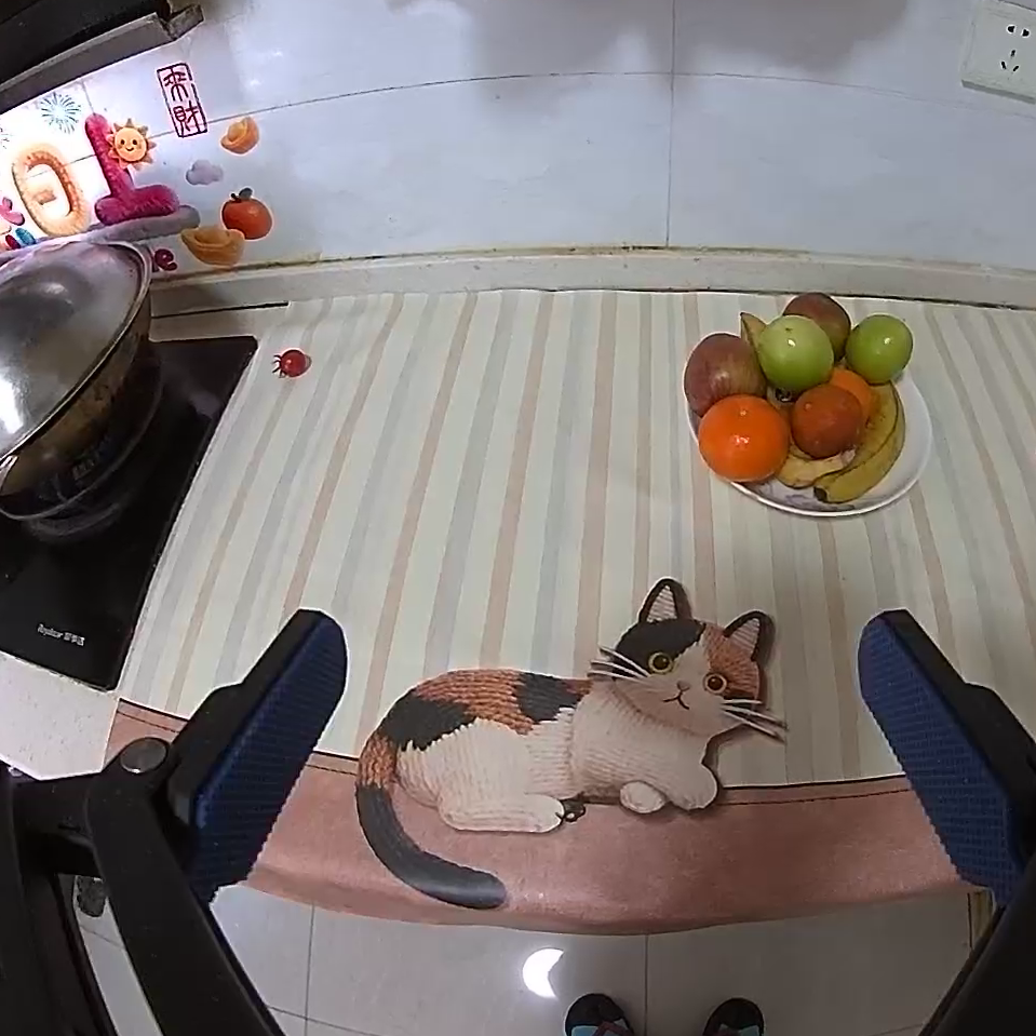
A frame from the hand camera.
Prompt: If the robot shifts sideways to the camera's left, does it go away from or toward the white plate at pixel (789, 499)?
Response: Away from

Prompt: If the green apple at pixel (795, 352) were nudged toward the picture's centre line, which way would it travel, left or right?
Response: Left

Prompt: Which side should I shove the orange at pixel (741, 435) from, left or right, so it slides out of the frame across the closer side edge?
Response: Left

